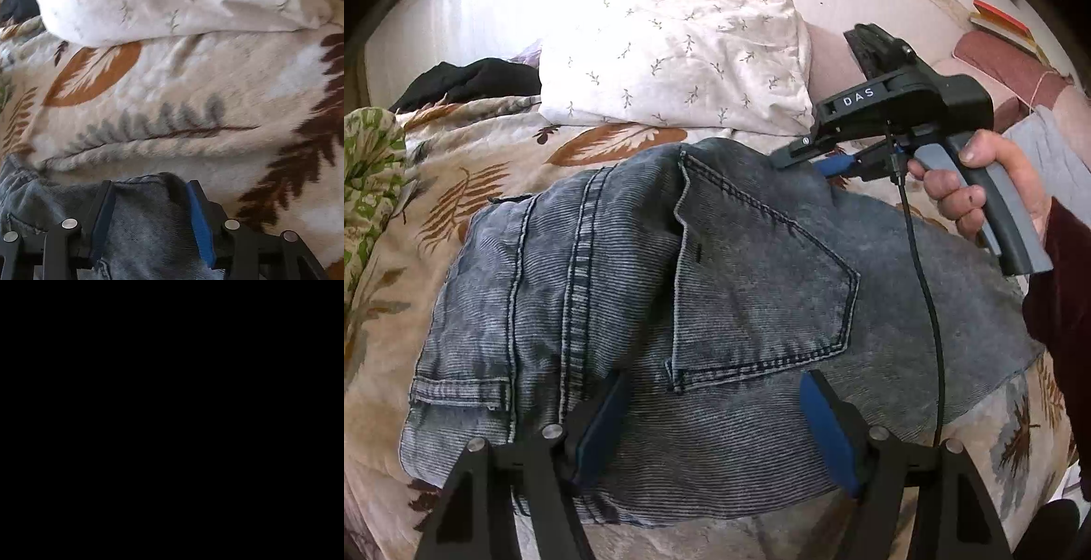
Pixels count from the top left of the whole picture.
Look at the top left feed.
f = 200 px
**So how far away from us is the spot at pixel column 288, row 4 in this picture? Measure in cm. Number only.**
9.3

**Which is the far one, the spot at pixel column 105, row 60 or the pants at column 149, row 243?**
spot at pixel column 105, row 60

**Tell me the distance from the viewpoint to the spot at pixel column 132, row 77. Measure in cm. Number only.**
19.3

